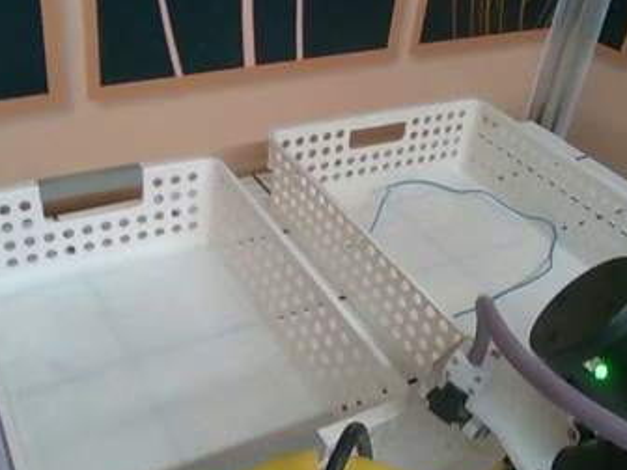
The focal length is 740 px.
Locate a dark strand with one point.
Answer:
(342, 457)

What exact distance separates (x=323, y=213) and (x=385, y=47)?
257 mm

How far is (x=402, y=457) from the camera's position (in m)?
0.480

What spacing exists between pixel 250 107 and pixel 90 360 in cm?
31.0

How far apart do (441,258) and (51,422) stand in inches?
14.03

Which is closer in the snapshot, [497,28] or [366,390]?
[366,390]

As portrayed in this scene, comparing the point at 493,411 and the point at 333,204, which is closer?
the point at 493,411

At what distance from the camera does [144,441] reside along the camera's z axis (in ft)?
1.526

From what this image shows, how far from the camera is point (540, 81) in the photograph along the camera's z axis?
938 mm

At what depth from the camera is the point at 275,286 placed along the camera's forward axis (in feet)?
1.774

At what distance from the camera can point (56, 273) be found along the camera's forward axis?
57.8 cm

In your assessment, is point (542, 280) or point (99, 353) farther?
point (542, 280)

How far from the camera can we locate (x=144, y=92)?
0.649 metres

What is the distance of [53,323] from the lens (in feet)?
1.764

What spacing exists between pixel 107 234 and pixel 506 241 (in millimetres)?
362

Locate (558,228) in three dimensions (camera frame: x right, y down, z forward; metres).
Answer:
(0.234, -0.006, 0.705)

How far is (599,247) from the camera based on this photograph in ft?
2.206

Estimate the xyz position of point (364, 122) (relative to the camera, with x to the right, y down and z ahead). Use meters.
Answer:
(0.049, -0.108, 0.705)
